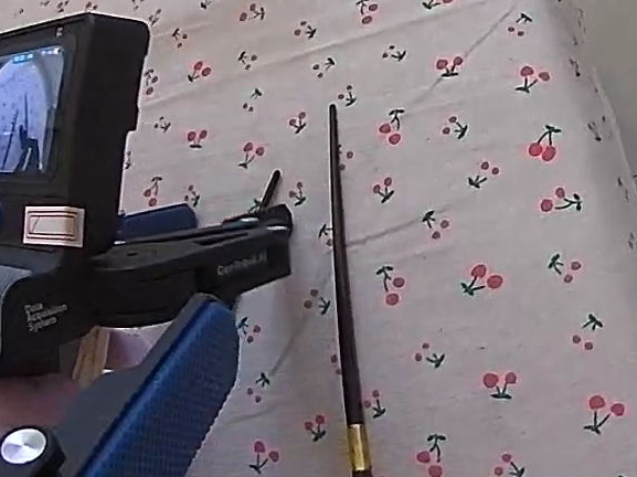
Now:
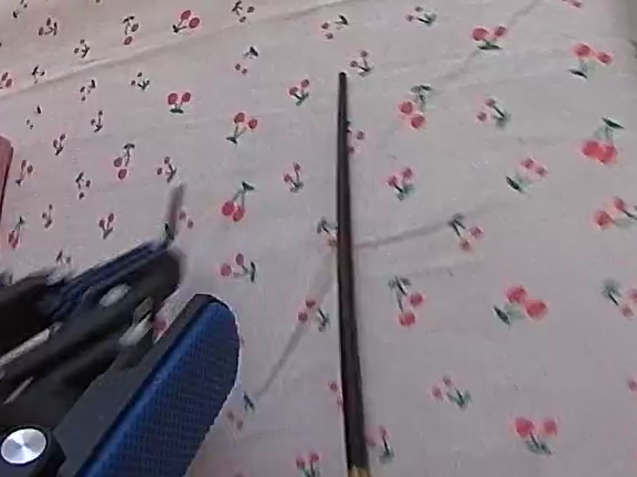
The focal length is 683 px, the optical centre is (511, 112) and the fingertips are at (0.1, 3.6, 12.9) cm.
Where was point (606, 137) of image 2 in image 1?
[547, 139]
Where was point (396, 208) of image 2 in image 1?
[380, 210]
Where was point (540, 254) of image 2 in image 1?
[496, 237]
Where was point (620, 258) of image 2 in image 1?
[562, 236]
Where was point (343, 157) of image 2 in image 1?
[336, 173]
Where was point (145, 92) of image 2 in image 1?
[167, 132]
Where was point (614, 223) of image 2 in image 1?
[556, 208]
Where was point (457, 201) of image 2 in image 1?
[428, 200]
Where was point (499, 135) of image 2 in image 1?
[460, 144]
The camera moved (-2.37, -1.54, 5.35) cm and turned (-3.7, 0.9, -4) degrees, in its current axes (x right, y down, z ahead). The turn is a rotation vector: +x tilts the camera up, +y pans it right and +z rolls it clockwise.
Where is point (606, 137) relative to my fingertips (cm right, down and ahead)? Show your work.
Match in image 1: (547, 139)
Lens distortion: small
With the camera's turn undone = (547, 139) rotated by (3.7, -0.9, 4) degrees = (536, 97)
Parallax in x = 536 − 606 = -70 px
Pixels from centre = 536 − 511 = 25 px
Depth = (focal length × move right − pixels from centre × move ahead) / parallax = (683 × (-2.37) − 25 × 5.35) / (-70) = (-1618.71 − 133.75) / (-70) = -1752.46 / (-70) = 25.0 cm
Right of the camera = (x − centre x) × depth / focal length = (606 − 511) × 25.0 / 683 = 3.5 cm
Down from the camera = (y − centre y) × depth / focal length = (137 − 112) × 25.0 / 683 = 0.9 cm
From the fingertips = (right, down, depth) − fingertips = (3.5, 0.9, 25.0) − (0.1, 3.6, 12.9) = (3.4, -2.7, 12.1) cm
Would the fingertips close on that exact spot? no
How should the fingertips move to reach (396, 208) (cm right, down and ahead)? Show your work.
Match in image 1: (380, 210)
Lens distortion: small
With the camera's turn undone = (380, 210) rotated by (3.7, -0.9, 4) degrees = (365, 156)
Parallax in y = 156 − 208 = -52 px
Pixels from centre = 156 − 112 = 44 px
Depth = (focal length × move down − pixels from centre × move ahead) / parallax = (683 × (-1.54) − 44 × 5.35) / (-52) = (-1051.82 − 235.4) / (-52) = -1287.22 / (-52) = 24.8 cm
Right of the camera = (x − centre x) × depth / focal length = (396 − 511) × 24.8 / 683 = -4.2 cm
Down from the camera = (y − centre y) × depth / focal length = (208 − 112) × 24.8 / 683 = 3.5 cm
From the fingertips = (right, down, depth) − fingertips = (-4.2, 3.5, 24.8) − (0.1, 3.6, 12.9) = (-4.3, -0.1, 11.9) cm
Would the fingertips close on that exact spot? no
